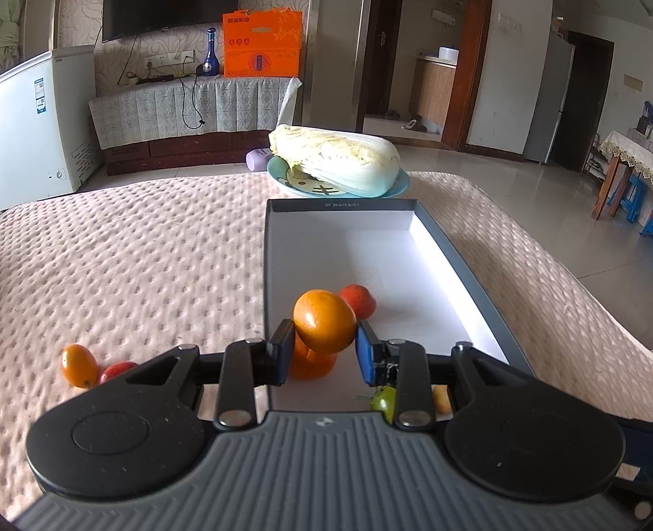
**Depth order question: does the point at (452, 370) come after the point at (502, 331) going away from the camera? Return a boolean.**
false

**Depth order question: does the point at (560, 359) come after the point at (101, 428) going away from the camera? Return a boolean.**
true

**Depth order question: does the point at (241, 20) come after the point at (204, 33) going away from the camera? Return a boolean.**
false

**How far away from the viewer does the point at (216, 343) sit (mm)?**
around 220 mm

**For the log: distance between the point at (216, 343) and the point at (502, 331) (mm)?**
around 221 mm

